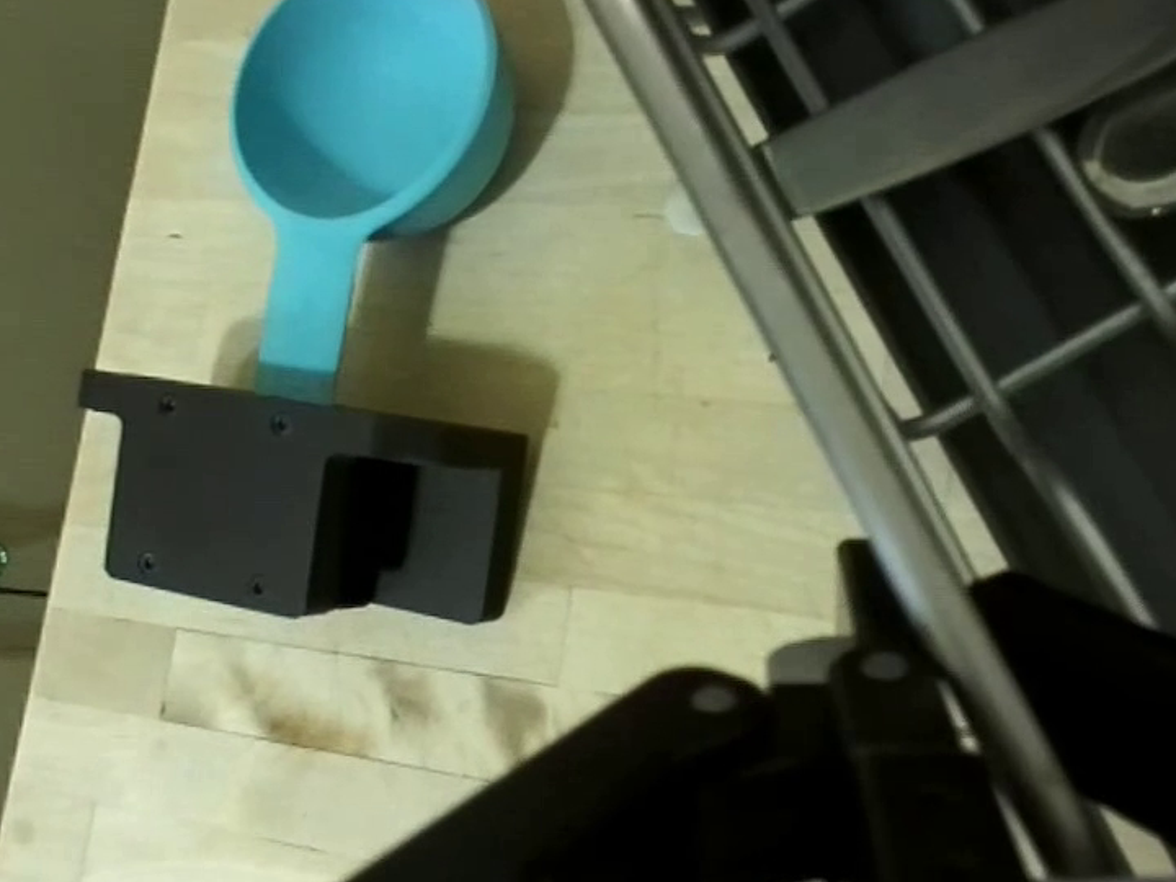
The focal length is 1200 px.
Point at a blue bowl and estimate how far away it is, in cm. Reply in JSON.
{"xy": [376, 108], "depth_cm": 30.1}
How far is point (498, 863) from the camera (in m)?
0.095
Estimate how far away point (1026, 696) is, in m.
0.133
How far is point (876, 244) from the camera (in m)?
0.229
